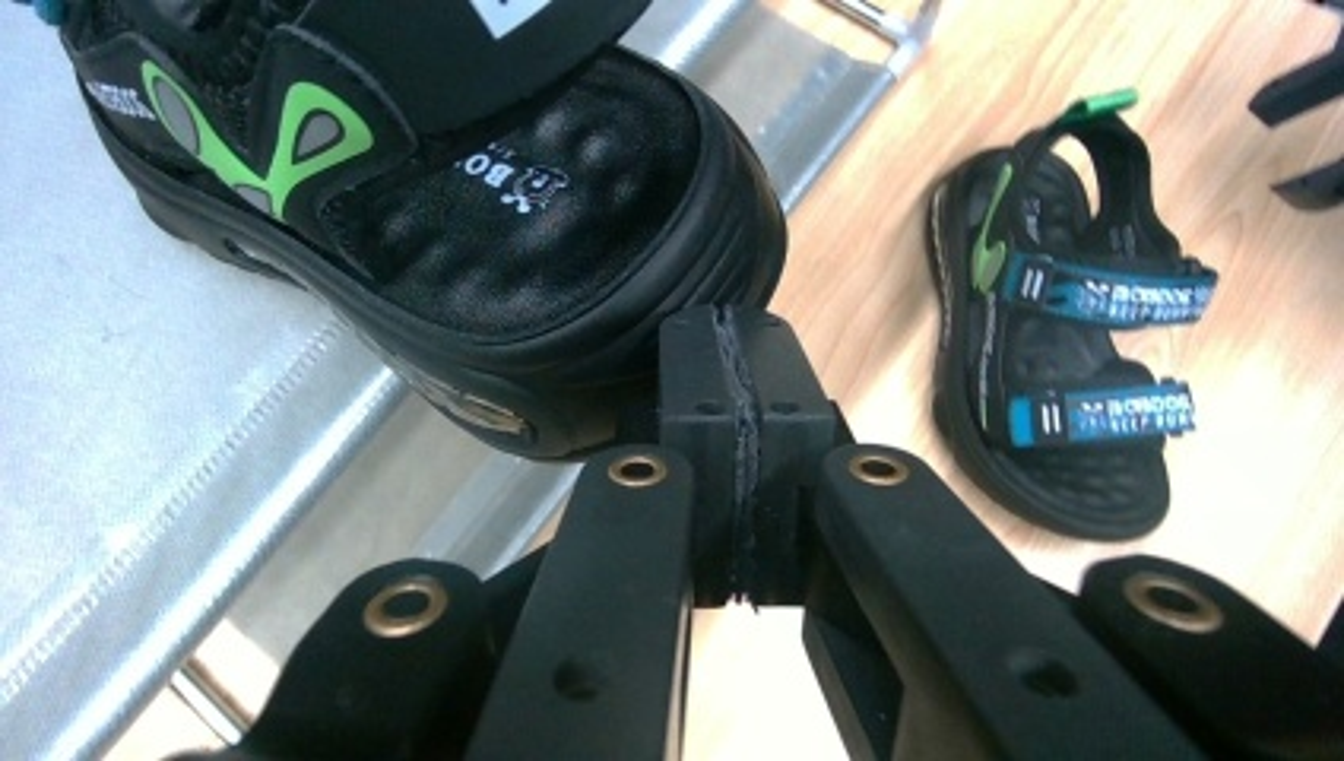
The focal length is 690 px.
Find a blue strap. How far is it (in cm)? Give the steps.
Pixel: (1095, 416)
Opposite edges: (1098, 391), (1103, 441)
Size in pixels = sqrt((1103 - 1098)**2 + (441 - 391)**2) = 50 px
Real size ~ 2.0 cm
Distance = focal length * real size / size in pixels = 690 * 2.0 / 50 = 27.6 cm
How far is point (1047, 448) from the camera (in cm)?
29.4
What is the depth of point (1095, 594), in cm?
6.1
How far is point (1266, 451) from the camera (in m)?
0.32
